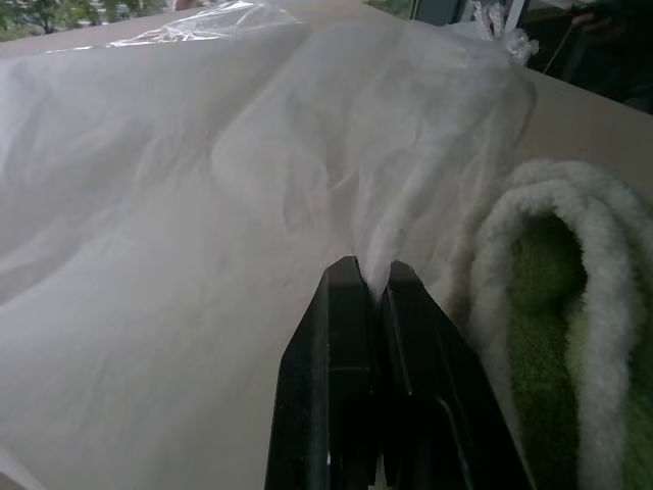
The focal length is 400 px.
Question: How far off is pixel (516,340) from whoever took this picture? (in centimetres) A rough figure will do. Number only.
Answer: 8

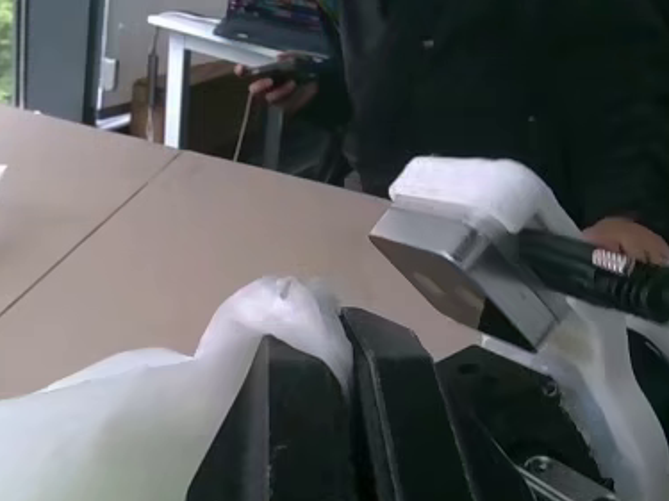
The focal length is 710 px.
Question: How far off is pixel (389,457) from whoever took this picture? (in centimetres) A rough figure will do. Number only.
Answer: 6

